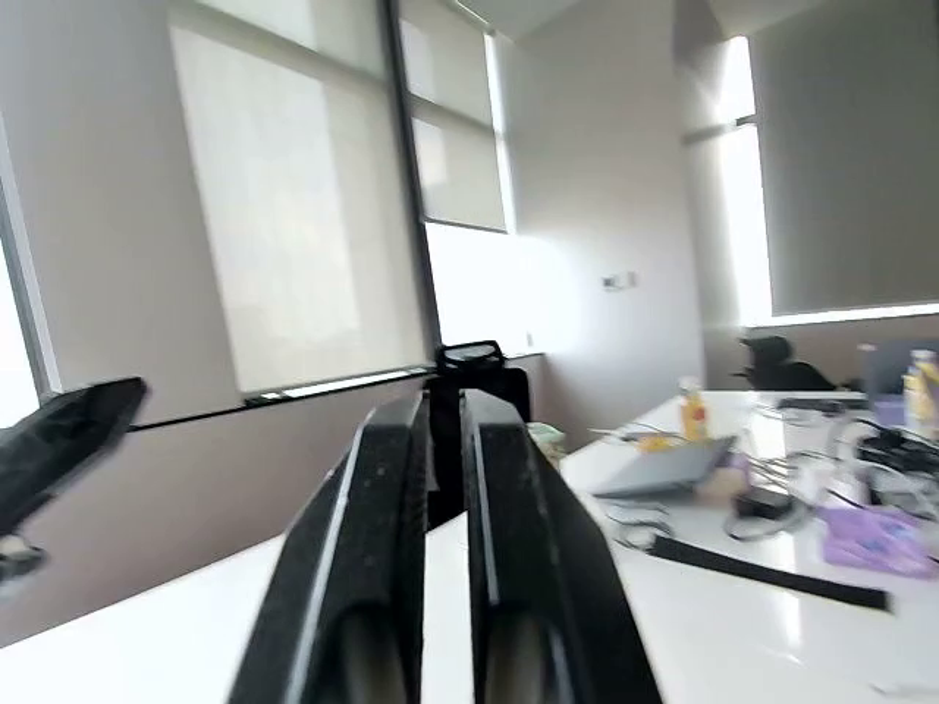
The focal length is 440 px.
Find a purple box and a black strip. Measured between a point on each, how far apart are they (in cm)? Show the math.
Purple box: pixel (876, 536), depth ≈ 60.2 cm
Black strip: pixel (771, 574), depth ≈ 61.7 cm
Gap across the image ≈ 14.8 cm
Depth gap = 61.7 - 60.2 = 1.5 cm
Total distance = √(gap across the image² + depth gap²) = √(14.8² + 1.5²) = 14.9 cm
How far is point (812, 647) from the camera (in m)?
0.48
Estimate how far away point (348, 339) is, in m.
1.86
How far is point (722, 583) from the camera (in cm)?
61.4
